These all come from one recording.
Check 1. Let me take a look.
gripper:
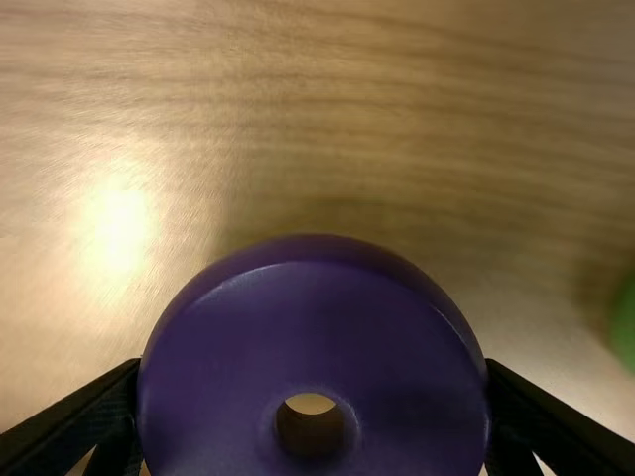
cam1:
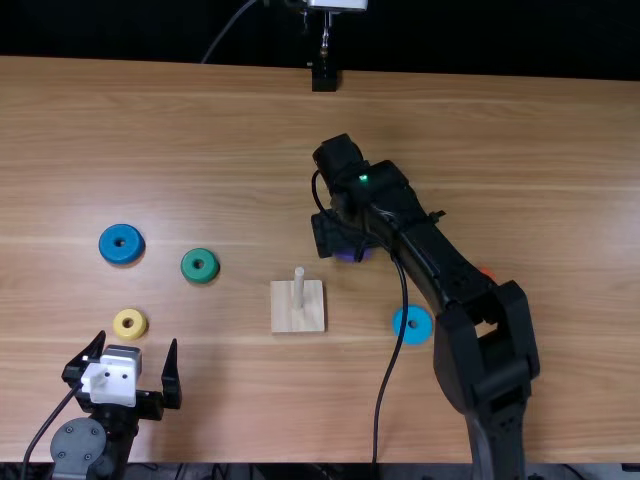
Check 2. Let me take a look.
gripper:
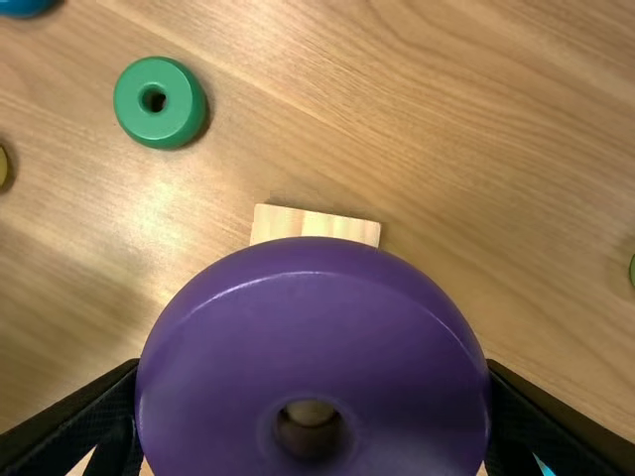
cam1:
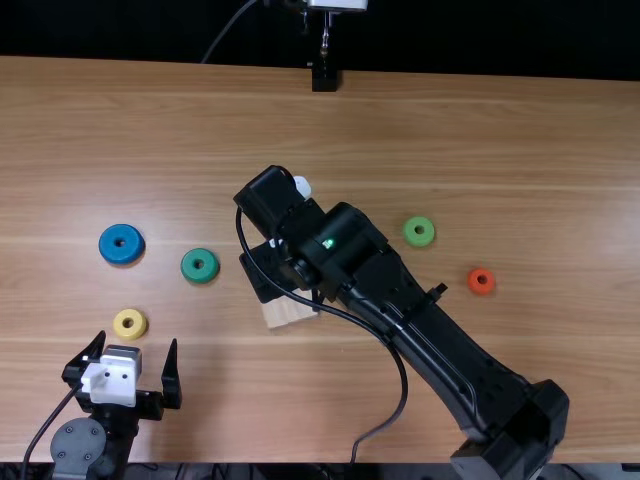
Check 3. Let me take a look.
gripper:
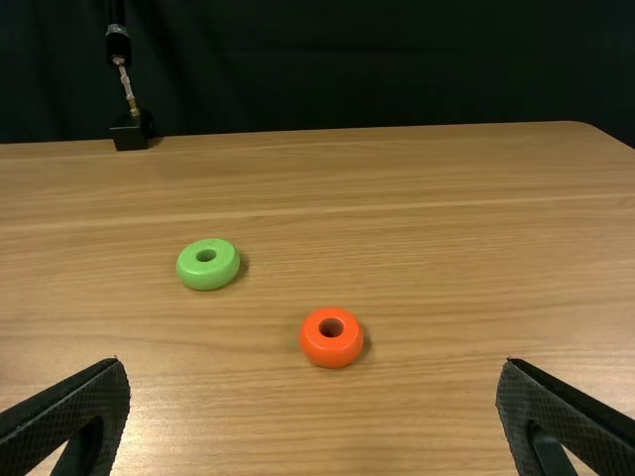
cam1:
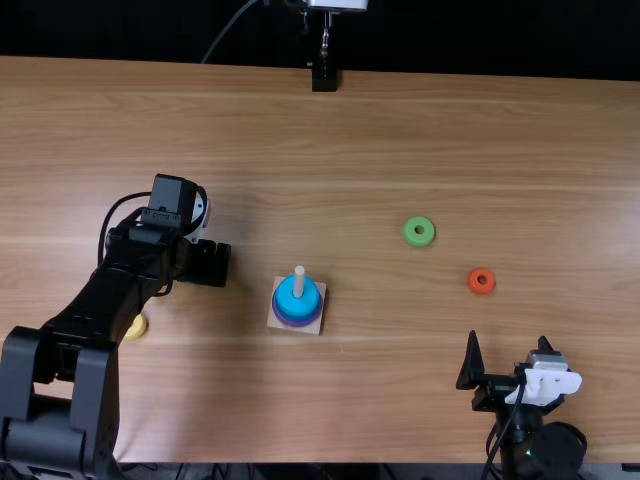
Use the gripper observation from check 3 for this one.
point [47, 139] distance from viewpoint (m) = 0.711
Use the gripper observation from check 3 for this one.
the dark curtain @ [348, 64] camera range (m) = 0.644
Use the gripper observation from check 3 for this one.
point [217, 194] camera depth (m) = 0.449
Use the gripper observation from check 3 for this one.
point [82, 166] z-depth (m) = 0.519
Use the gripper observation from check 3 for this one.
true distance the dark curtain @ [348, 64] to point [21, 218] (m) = 0.520
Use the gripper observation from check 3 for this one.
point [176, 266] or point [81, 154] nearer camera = point [176, 266]
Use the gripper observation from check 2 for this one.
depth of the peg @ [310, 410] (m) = 0.084
